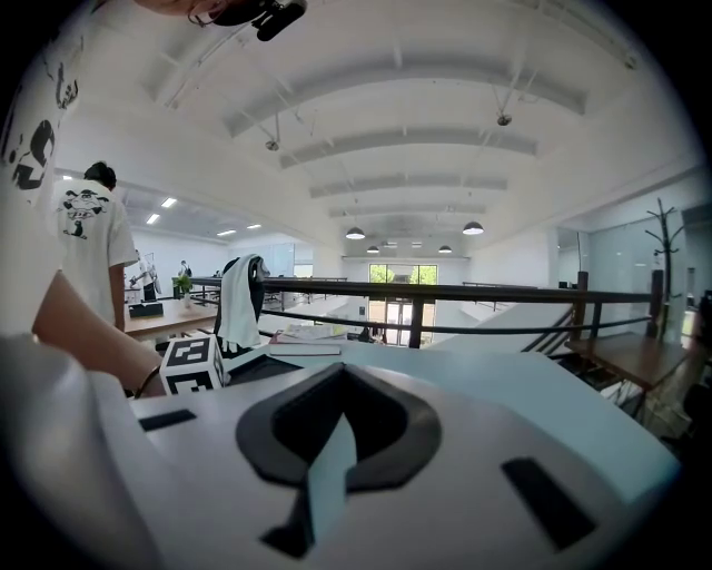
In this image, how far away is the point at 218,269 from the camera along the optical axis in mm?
5715

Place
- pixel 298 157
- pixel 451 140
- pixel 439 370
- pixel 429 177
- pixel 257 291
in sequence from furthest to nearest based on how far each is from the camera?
pixel 429 177 > pixel 298 157 > pixel 451 140 > pixel 257 291 > pixel 439 370

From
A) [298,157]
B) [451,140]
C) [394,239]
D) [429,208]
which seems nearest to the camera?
[451,140]

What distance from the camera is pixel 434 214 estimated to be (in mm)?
5633

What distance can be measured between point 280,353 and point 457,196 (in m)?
6.142

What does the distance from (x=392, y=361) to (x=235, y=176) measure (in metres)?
3.880

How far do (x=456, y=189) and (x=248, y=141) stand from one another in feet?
17.883

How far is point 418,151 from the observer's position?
10.006ft

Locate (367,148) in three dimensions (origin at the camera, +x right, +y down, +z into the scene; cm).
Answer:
(29.4, -277.1, 290.5)

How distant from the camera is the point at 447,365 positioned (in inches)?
21.28

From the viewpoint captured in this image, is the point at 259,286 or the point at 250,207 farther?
the point at 250,207

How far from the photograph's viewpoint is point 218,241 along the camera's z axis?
18.863 feet

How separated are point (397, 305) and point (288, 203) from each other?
20.997 feet

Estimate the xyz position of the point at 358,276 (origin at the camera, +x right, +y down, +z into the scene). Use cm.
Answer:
(23.1, -29.9, 722.2)

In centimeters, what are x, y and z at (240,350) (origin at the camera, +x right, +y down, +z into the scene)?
(-60.7, 35.9, 77.5)

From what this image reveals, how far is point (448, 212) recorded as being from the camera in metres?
5.158

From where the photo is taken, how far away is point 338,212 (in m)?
6.065

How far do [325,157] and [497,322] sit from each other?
453.4 cm

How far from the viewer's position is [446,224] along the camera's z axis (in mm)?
5969

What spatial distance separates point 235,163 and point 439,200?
5804 millimetres

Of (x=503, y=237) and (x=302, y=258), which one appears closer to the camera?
(x=503, y=237)

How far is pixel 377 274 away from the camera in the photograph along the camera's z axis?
7050 millimetres
